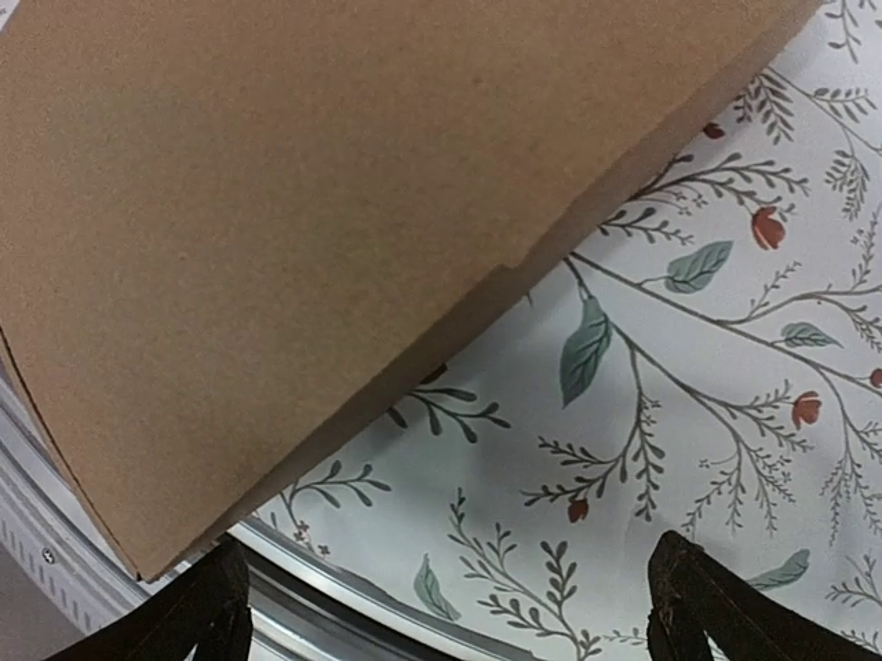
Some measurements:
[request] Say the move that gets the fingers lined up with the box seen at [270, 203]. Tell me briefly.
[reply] About 1.2in to the left and 2.9in up.
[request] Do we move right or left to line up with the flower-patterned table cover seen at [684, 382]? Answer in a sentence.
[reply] I'm going with right.
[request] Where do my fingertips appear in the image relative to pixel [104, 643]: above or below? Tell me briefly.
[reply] In the image, the fingertips are above pixel [104, 643].
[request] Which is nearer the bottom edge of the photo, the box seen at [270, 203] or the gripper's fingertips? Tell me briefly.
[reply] The gripper's fingertips are nearer the bottom of the photo than the box seen at [270, 203].
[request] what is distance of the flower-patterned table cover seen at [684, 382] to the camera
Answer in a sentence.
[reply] The flower-patterned table cover seen at [684, 382] sits about 4.7in away.
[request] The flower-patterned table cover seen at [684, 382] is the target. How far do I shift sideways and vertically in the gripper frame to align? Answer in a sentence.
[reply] The alignment correction needed for the flower-patterned table cover seen at [684, 382] in the tool frame is 2.6in to the right and 0.9in up.
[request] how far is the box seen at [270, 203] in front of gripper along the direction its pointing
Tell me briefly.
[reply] 0.7in in the pointing direction.
